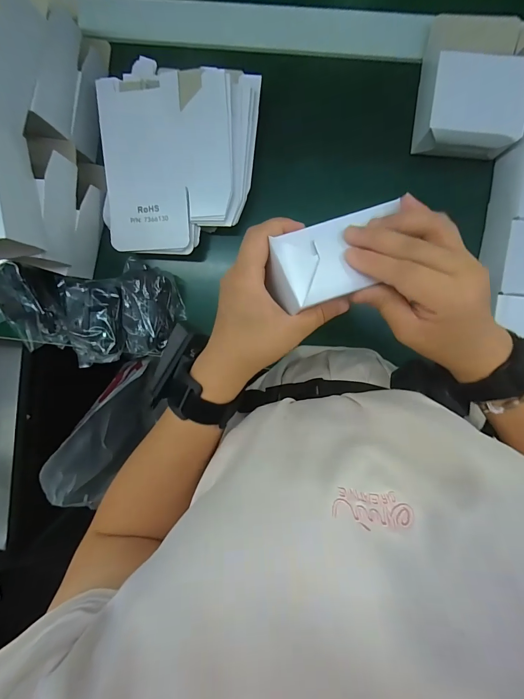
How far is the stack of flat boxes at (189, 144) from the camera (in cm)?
40.0
